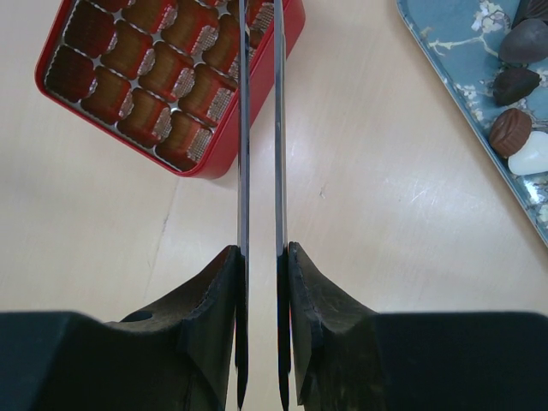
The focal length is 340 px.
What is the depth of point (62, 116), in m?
0.365
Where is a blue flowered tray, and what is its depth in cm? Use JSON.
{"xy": [459, 33], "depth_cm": 26.9}
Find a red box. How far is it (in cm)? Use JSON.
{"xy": [98, 79], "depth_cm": 30.4}
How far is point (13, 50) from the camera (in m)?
0.376
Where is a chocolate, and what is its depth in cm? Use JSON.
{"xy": [510, 132], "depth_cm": 24.1}
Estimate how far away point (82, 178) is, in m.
0.361
